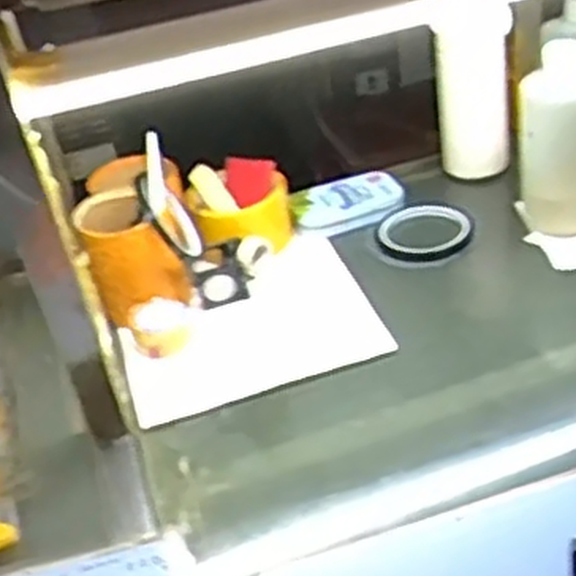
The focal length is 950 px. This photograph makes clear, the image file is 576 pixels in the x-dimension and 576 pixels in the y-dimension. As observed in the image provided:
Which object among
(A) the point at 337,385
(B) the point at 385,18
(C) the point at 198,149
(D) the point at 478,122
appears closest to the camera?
(B) the point at 385,18

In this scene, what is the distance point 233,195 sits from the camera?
3.268 feet

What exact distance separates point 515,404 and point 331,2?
0.335 metres

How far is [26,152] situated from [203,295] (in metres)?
0.296

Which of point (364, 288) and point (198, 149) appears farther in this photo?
point (198, 149)

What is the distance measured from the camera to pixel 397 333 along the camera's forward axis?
0.812 m

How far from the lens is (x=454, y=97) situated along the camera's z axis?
1.063 meters

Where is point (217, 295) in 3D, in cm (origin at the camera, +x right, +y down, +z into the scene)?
(-6.6, 0.7, 89.8)

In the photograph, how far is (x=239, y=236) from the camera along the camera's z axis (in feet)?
3.077

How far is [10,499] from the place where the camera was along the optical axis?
70.3cm

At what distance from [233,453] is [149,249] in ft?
0.713

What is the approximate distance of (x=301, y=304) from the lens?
2.990 ft

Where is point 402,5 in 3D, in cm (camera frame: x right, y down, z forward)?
(8.2, -20.2, 68.4)

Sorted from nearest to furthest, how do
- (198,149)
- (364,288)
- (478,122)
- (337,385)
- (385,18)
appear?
(385,18), (337,385), (364,288), (478,122), (198,149)

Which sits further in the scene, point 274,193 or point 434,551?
point 274,193

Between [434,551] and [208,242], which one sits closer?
[434,551]

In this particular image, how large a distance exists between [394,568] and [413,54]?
1790 millimetres

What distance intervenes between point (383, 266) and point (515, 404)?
223 millimetres

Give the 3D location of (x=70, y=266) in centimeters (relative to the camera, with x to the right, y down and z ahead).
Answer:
(-15.2, -1.5, 67.6)

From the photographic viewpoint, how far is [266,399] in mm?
783

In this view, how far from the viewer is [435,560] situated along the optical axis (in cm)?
62.0

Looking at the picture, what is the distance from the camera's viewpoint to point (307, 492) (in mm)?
710

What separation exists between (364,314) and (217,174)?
0.779 feet
